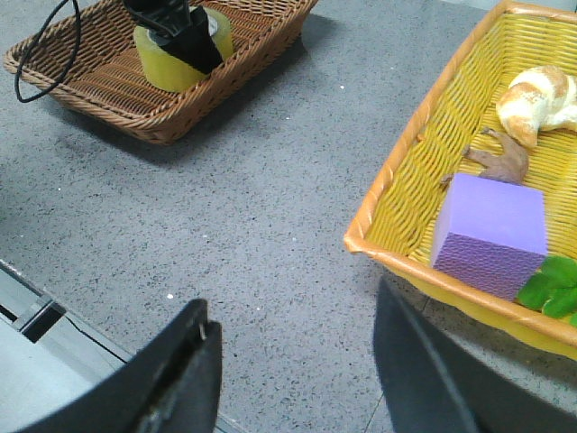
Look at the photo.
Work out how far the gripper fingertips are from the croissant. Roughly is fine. around 0.40 m
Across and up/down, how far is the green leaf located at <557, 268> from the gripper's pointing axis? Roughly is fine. 0.18 m to the right; 0.08 m down
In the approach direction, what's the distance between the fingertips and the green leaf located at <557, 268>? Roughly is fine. around 0.17 m
